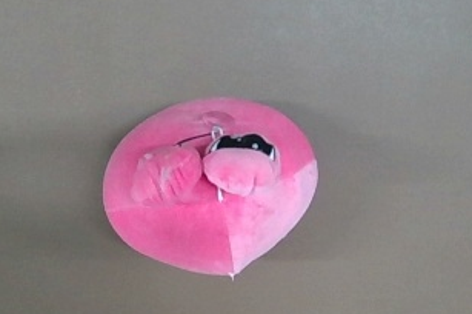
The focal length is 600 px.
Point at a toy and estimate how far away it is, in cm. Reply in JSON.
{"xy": [211, 179], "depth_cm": 43.3}
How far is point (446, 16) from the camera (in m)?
0.578
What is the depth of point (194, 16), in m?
0.583
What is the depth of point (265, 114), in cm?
52.6
